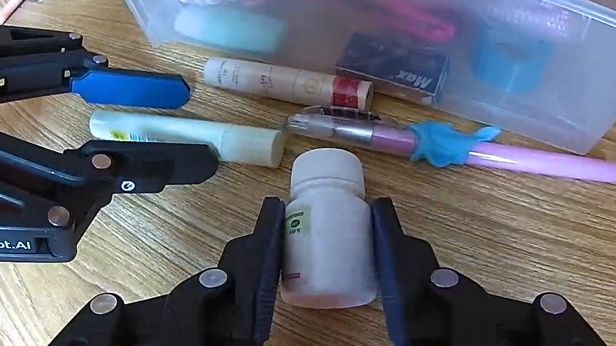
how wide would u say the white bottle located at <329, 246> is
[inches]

Around 1.0 in, I'd say.

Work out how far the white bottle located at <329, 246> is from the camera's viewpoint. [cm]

Roughly 9.9 cm from the viewpoint.

